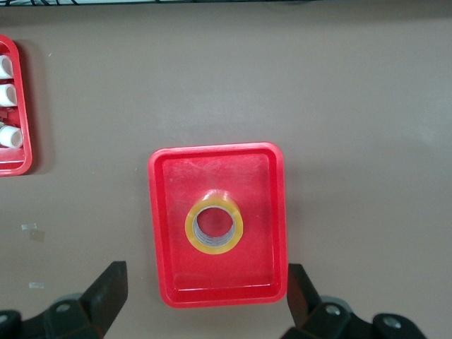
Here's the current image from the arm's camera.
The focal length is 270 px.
**Is the tape at (210, 245) less than 80 cm from the gripper's fingertips? Answer yes or no.**
Yes.

